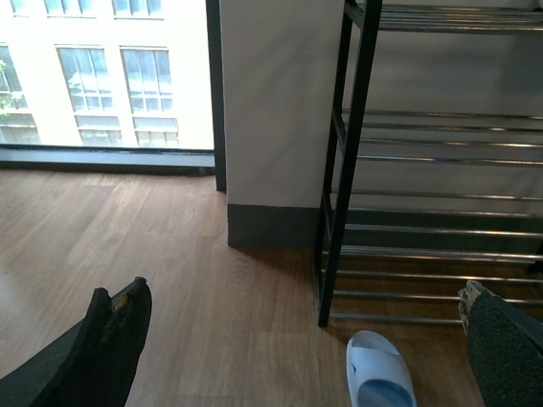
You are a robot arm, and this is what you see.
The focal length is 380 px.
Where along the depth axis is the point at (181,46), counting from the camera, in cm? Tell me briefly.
The estimated depth of the point at (181,46) from the camera is 117 cm.
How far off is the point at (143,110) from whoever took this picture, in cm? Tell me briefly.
The range from the camera to the point at (143,110) is 129 cm.
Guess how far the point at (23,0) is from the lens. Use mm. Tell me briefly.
The z-distance from the camera to the point at (23,0) is 1116 mm.
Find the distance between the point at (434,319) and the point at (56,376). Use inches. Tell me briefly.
The distance separating the point at (434,319) and the point at (56,376) is roughly 29 in.
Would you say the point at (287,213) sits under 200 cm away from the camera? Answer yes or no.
yes
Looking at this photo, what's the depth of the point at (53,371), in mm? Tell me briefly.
The distance from the camera to the point at (53,371) is 64 mm.
